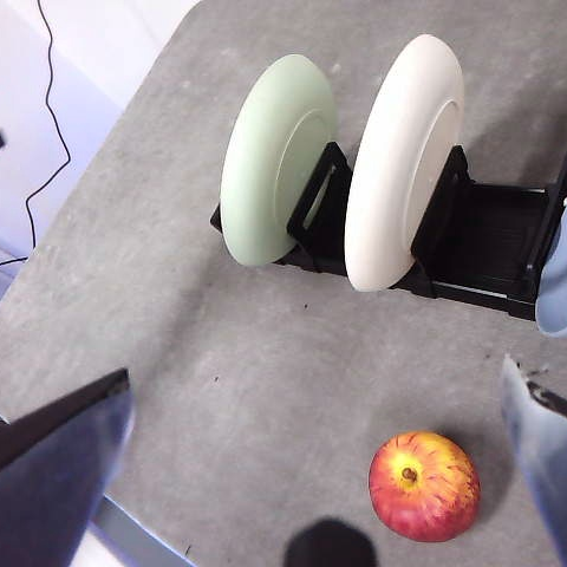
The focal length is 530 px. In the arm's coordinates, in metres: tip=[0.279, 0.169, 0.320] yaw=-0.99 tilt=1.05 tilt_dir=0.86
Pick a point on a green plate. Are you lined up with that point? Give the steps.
Green plate: pixel (279, 160)
Where the gripper would land if lowered straight down: (518, 558)
Gap right in the picture ≈ -0.111 m
Gap up in the picture ≈ 0.285 m
Picture right, in the arm's axes = (cos(yaw), sin(yaw)) = (cos(-0.99), sin(-0.99)) = (0.549, -0.836)
Picture up, in the arm's axes = (-sin(yaw), cos(yaw)) = (0.836, 0.549)
Move = gap right * picture right + gap up * picture up = -0.111 * (0.549, -0.836) + 0.285 * (0.836, 0.549) = (0.177, 0.249) m
Target = tip + move = (0.279, 0.169) + (0.177, 0.249) = (0.456, 0.418) m
Distance to move = sqrt(0.177^2 + 0.249^2) = 0.305 m
Lined up (within 0.02 m)? 0.305 >= 0.02, so no
